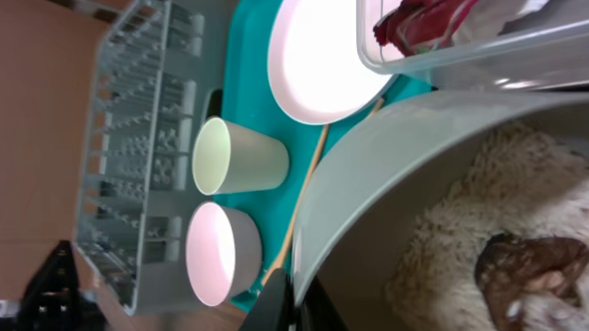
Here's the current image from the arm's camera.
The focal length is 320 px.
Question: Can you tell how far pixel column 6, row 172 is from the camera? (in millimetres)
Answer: Its depth is about 812 millimetres.

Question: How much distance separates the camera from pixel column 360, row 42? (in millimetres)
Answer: About 176 millimetres from the camera.

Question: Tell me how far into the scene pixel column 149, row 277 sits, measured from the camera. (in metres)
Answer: Roughly 0.411 metres from the viewpoint.

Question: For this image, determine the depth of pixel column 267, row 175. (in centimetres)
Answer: Around 33.3 centimetres.

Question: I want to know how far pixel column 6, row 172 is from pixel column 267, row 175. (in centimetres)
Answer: Looks like 85.3 centimetres.

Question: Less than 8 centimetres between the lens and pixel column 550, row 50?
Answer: no

